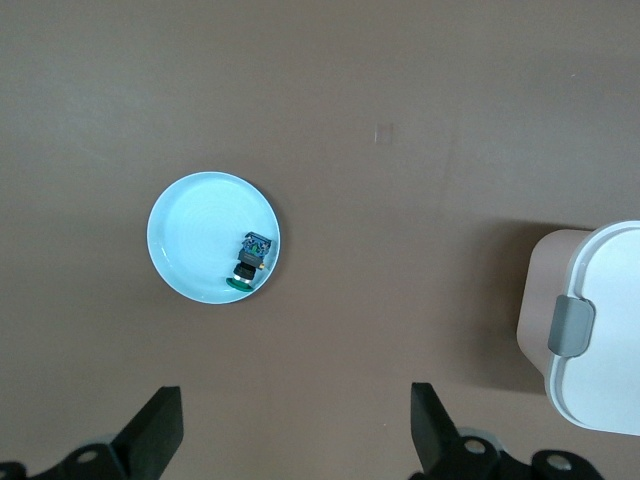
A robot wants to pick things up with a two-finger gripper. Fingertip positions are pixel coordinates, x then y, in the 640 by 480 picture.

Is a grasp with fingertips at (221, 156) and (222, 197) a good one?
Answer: Yes

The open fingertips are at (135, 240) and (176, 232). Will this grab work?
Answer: Yes

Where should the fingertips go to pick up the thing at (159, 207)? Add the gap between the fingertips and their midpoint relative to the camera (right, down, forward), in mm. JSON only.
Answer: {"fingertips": [[232, 254], [271, 283]], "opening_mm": 68, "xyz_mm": [-100, 35, 547]}

